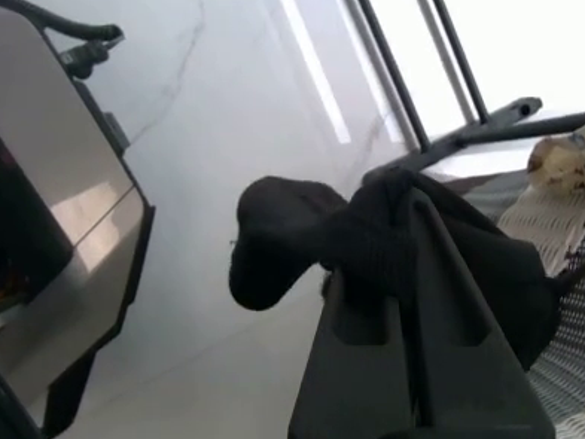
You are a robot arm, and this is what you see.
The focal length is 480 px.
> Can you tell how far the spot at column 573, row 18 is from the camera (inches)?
38.4 in
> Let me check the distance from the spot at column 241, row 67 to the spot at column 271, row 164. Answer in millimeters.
172 mm
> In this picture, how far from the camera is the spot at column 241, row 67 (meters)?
0.836 m
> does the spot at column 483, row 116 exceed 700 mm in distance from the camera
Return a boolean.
True
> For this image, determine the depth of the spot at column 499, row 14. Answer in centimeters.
93.5 cm
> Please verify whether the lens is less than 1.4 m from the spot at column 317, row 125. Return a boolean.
True
